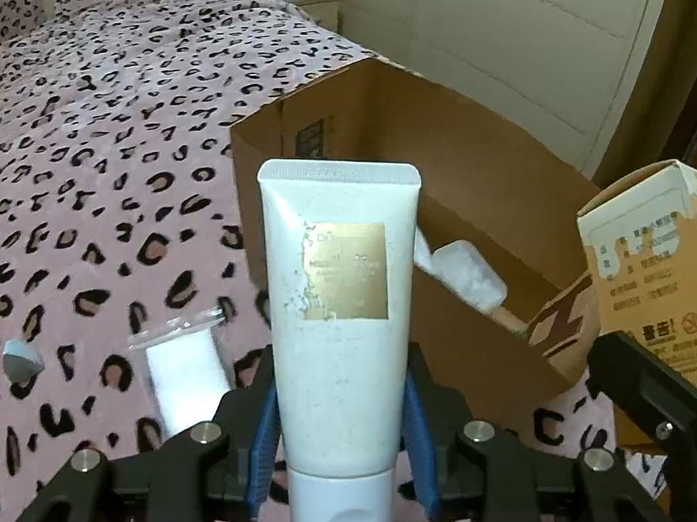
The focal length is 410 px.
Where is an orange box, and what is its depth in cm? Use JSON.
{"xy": [684, 283], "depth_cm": 8.0}
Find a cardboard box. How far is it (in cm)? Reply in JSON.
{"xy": [419, 151], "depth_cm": 32.4}
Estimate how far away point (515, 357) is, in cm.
16.7
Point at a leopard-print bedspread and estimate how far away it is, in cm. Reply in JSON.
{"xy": [55, 204], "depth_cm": 41.8}
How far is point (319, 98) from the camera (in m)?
0.271
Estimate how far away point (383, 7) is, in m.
1.375
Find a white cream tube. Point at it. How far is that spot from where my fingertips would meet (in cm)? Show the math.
Where the fingertips would meet: at (341, 354), depth ≈ 13.1 cm
White cream tube: at (336, 323), depth ≈ 9.4 cm
Forward = object depth - fingertip depth = 9.4 - 13.1 = -3.7 cm
Right of the fingertips ≈ -0.1 cm
Down from the fingertips ≈ -1.7 cm
Total distance = √(forward² + right² + down²) = √((-3.7)² + (-0.1)² + (-1.7)²) = 4.1 cm
